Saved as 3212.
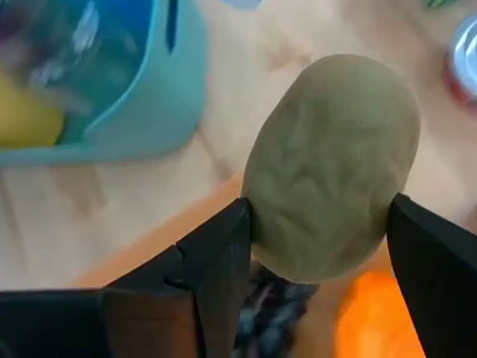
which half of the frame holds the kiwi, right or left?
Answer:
right
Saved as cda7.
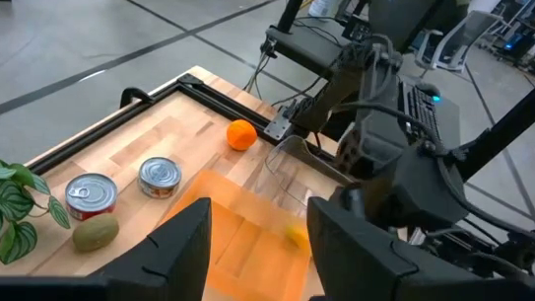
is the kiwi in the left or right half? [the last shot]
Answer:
left
